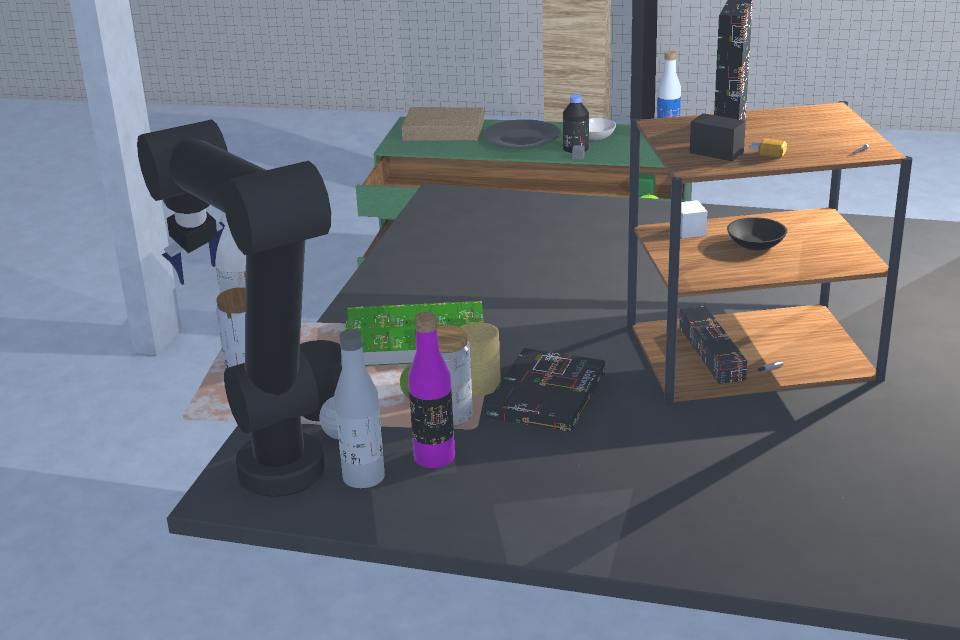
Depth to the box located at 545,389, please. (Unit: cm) Approximately 207 cm
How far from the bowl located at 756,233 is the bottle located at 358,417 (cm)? Approximately 72 cm
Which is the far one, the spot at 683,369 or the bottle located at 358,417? The spot at 683,369
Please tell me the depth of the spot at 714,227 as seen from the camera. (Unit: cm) Approximately 217 cm
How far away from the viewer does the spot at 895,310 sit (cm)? Approximately 230 cm
